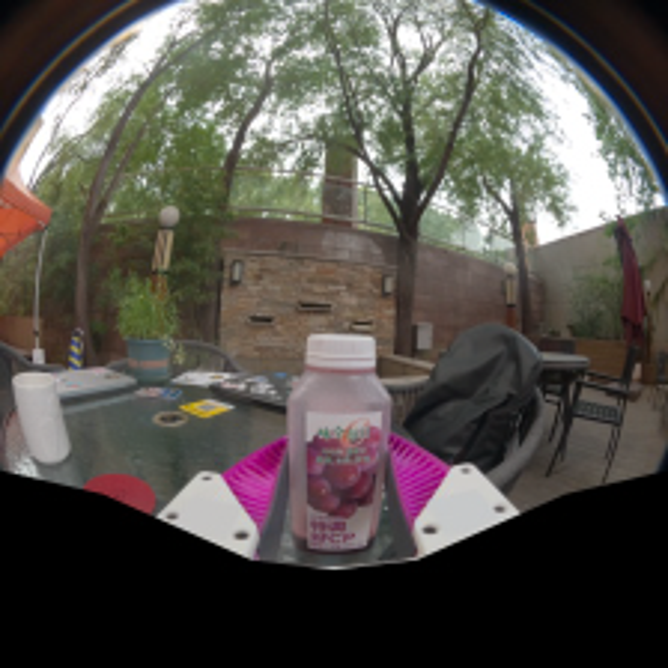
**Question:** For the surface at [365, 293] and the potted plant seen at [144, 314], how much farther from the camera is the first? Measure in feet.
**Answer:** 10.5 ft

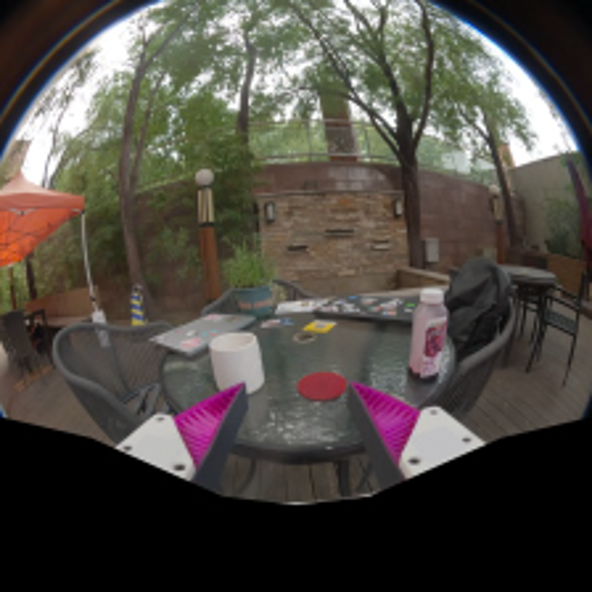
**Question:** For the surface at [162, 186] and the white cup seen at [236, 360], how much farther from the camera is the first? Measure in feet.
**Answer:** 7.5 ft

